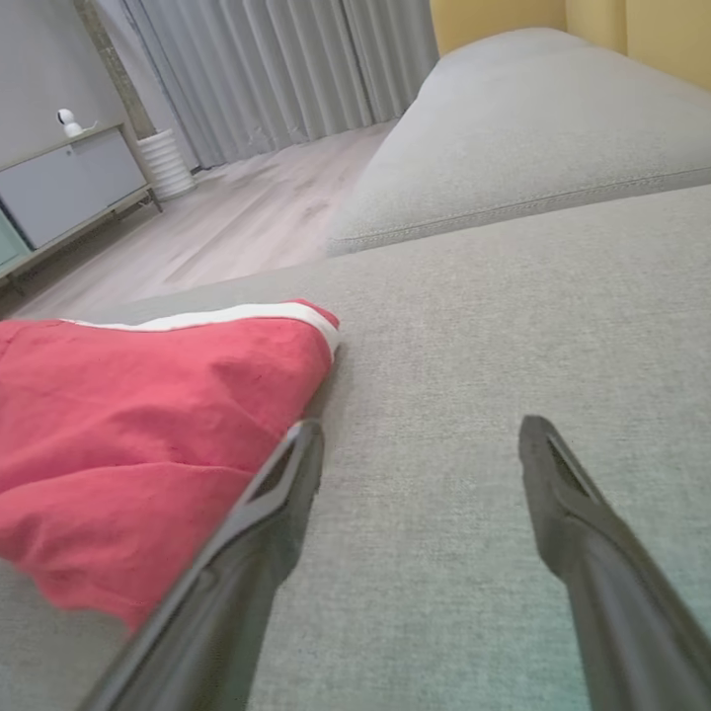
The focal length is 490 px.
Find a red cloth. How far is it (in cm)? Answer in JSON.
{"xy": [121, 423], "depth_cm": 17.3}
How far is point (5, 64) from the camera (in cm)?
224.7
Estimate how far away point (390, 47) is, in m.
3.089
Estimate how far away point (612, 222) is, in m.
0.324
